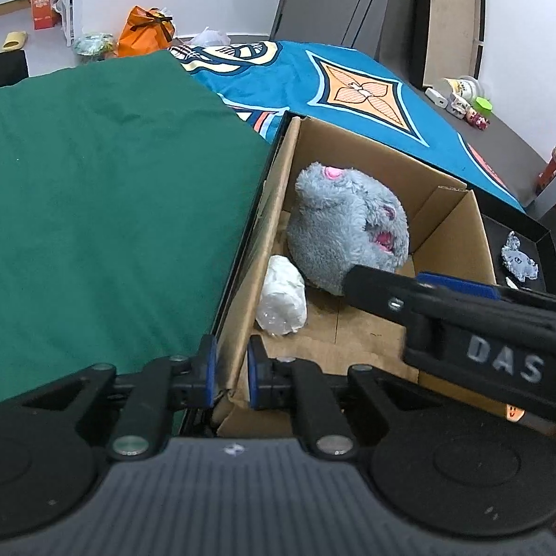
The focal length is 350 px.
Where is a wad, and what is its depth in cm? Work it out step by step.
Pixel: (282, 295)
Opposite edges: (275, 335), (294, 265)
Apparent span = √((294 - 275)² + (335 - 265)²) = 73 px
Actual span ≈ 4.5 cm
Depth = focal length · actual span / apparent span = 350 · 4.5 / 73 = 21.6 cm
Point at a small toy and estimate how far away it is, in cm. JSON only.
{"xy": [518, 260], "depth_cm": 30.1}
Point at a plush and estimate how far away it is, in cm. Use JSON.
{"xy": [348, 232], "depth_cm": 19.9}
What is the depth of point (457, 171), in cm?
40.2
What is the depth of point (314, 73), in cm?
46.9
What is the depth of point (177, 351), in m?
0.223
